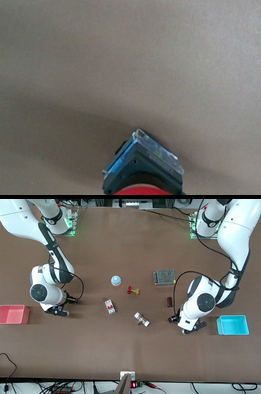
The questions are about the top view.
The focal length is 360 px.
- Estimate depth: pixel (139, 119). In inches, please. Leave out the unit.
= 8.4
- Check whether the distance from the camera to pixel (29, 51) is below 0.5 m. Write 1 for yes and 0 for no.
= 1
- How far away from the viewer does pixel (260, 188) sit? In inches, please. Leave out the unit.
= 8.6
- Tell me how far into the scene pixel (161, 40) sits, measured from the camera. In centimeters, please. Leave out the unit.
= 20.2
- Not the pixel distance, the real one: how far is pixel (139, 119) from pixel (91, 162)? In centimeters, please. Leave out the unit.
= 4.0
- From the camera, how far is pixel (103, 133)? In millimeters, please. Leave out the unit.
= 217
